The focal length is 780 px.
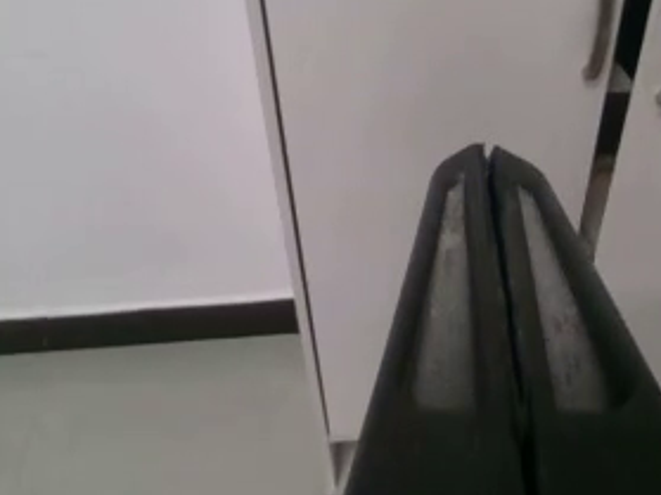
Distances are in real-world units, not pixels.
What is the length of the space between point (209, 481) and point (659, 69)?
32.65 inches

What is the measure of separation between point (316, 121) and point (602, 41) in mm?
227

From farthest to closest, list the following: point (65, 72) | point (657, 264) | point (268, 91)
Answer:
point (65, 72) > point (657, 264) > point (268, 91)

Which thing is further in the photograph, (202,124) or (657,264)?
(202,124)

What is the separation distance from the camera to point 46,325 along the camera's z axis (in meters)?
1.247

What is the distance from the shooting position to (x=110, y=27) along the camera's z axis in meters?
0.891

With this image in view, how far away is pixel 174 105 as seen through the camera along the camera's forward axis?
3.182 feet

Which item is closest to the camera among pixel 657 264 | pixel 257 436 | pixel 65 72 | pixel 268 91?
pixel 268 91

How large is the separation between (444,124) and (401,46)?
85mm

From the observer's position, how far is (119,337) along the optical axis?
1.268 m

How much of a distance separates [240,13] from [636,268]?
1.678 ft

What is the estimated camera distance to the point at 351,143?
0.624 meters

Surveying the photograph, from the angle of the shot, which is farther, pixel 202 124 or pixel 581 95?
pixel 202 124

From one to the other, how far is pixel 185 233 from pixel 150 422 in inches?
11.45

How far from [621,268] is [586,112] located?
0.217 metres

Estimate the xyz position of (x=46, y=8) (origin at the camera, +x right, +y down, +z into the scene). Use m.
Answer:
(-0.305, -0.262, 0.876)

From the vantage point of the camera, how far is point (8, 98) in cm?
96.1

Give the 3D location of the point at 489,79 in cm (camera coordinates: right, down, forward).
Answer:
(12.3, -13.1, 58.7)

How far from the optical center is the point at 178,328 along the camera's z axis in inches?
49.63

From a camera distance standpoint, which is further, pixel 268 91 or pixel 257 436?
pixel 257 436

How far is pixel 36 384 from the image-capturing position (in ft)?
4.125

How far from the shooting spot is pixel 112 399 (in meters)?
1.229

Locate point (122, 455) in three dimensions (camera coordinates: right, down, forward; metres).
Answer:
(-0.291, 0.294, 1.168)
